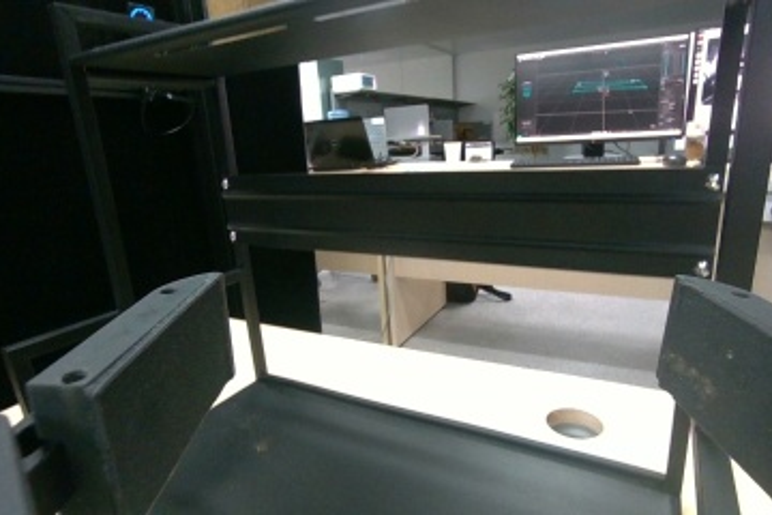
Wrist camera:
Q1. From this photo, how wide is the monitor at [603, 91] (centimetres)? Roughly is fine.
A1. 37 centimetres

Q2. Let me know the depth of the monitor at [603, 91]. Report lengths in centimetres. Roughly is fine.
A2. 186 centimetres

